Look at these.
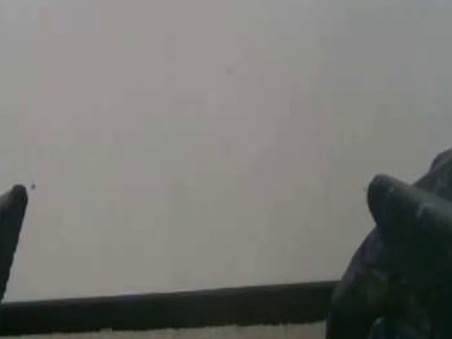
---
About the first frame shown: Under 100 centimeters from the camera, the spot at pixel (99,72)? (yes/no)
yes
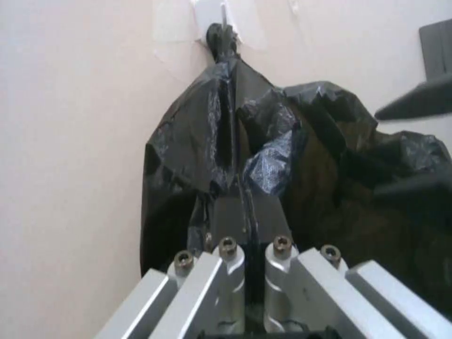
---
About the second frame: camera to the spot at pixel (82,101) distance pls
approximately 25.4 centimeters
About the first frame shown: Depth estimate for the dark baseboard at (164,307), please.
approximately 76.9 centimeters
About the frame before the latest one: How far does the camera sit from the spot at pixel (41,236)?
approximately 73.3 centimeters
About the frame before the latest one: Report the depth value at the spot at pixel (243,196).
approximately 70.1 centimeters
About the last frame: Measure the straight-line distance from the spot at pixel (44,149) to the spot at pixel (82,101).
approximately 5.5 centimeters
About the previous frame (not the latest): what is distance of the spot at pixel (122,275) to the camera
approximately 75.8 centimeters
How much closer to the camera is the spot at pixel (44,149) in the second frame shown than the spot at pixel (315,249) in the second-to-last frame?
47.9 centimeters
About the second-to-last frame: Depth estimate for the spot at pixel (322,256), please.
approximately 72.6 centimeters
